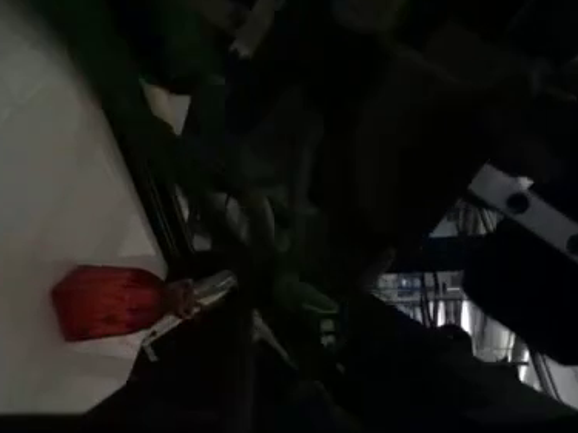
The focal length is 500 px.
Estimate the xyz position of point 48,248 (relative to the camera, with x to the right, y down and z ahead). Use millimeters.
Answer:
(-202, 27, 404)

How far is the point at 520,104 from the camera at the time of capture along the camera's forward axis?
13.1 centimetres

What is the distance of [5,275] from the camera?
1.157 ft

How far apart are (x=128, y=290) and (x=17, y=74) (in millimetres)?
196

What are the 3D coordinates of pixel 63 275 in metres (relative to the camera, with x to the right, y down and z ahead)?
(-0.197, 0.051, 0.423)

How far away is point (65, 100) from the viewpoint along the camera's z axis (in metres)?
0.443

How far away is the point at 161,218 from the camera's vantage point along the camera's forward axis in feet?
2.014

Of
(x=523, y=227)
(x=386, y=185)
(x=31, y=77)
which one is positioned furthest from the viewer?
(x=31, y=77)

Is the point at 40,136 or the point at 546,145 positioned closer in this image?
the point at 546,145

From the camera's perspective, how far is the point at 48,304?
39.9 cm

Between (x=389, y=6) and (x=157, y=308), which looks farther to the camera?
(x=157, y=308)

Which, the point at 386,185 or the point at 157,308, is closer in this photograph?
the point at 386,185

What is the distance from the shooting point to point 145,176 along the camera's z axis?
579mm

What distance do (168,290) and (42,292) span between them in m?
0.103

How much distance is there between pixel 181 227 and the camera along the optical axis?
0.661 meters

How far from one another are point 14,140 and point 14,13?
10.3cm

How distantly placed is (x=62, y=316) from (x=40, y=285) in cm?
3.4

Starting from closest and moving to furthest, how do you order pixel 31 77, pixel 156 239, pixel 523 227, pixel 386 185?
1. pixel 386 185
2. pixel 523 227
3. pixel 31 77
4. pixel 156 239

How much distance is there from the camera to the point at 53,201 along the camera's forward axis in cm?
41.6

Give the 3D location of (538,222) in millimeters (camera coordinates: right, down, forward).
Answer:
(72, 2, 150)

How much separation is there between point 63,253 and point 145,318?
0.304 feet

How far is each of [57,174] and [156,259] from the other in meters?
0.216

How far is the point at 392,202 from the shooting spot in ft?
0.446
